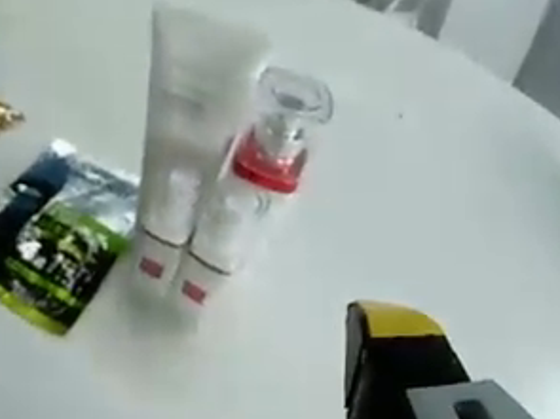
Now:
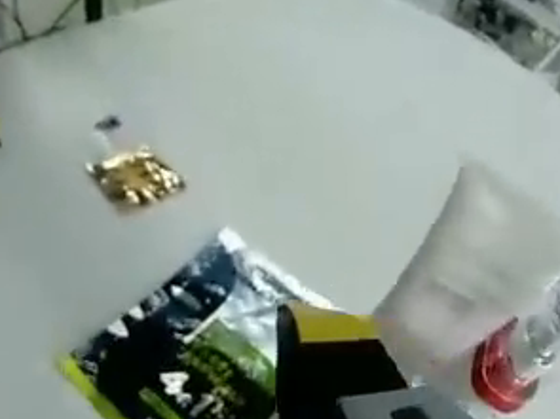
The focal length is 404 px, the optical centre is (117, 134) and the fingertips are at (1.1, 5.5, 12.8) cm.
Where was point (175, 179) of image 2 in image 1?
[15, 114]
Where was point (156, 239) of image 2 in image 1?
[2, 156]
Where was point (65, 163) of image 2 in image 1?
out of view
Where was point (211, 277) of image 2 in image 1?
[49, 174]
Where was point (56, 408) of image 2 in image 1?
out of view
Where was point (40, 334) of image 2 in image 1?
out of view
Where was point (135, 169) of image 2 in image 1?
out of view
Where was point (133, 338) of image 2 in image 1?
out of view
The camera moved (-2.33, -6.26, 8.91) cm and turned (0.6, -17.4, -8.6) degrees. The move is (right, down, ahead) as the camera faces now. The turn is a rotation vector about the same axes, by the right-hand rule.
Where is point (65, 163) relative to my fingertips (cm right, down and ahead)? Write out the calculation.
In image 1: out of view, so can't triangulate
Estimated depth: about 35.7 cm
Right of the camera = (x - centre x) * depth / focal length = (65 - 117) * 35.7 / 404 = -4.6 cm
Down from the camera = (y - centre y) * depth / focal length = (163 - 134) * 35.7 / 404 = 2.6 cm
From the fingertips = (right, down, depth) - fingertips = (-4.6, 2.6, 35.7) - (1.1, 5.5, 12.8) = (-5.7, -2.9, 22.9) cm
Between the fingers? no
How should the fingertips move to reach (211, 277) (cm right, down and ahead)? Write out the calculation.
In image 1: (49, 174)
Lens distortion: too large to triangulate
Estimated depth: about 26.5 cm
Right of the camera: about 6.6 cm
Down from the camera: about 10.0 cm
From the fingertips = (right, down, depth) - fingertips = (6.6, 10.0, 26.5) - (1.1, 5.5, 12.8) = (5.5, 4.5, 13.7) cm
Between the fingers? no
